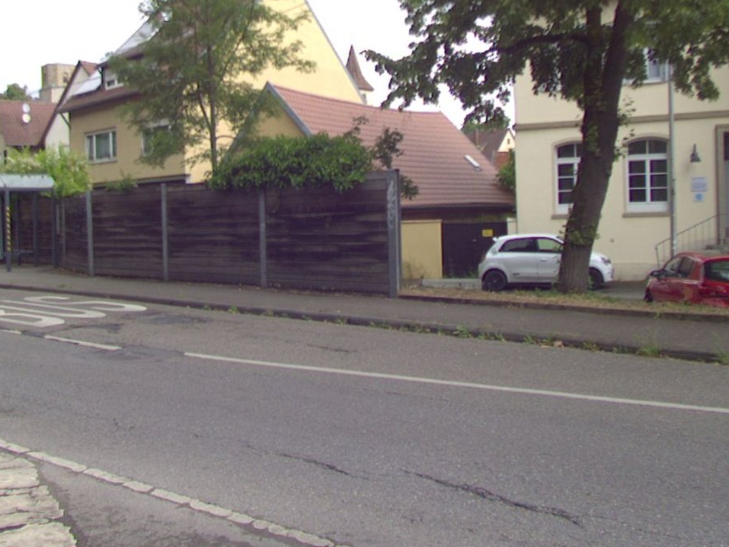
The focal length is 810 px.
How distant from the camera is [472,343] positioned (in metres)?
9.88

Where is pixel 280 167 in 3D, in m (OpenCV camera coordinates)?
(-1.52, -1.85, 14.42)

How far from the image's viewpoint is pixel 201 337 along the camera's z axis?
10.7 meters

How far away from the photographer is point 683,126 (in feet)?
79.9

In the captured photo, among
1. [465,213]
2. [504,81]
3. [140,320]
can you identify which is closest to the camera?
[140,320]

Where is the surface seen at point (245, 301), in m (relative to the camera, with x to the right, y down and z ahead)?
(-2.05, 0.46, 13.70)

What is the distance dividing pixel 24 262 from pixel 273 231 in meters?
13.5

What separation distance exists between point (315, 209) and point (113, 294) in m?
4.26

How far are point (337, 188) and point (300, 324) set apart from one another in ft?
9.89

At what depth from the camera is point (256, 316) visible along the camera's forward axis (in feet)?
41.3

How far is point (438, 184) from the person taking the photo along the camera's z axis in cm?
3223

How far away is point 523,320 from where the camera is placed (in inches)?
430

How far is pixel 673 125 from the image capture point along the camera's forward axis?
22.0m

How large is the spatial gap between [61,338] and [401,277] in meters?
5.55

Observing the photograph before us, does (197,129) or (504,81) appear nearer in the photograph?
(504,81)

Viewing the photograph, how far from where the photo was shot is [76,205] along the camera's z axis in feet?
65.8

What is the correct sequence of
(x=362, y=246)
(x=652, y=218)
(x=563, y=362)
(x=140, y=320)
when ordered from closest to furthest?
(x=563, y=362) < (x=140, y=320) < (x=362, y=246) < (x=652, y=218)

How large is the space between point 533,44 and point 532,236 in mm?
9020

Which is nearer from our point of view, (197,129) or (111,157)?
(197,129)

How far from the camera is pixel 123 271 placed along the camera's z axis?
18.1 m

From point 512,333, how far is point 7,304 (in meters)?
10.0

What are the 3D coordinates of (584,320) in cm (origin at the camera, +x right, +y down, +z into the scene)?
(272, 55, 1073)

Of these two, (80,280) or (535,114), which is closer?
(80,280)
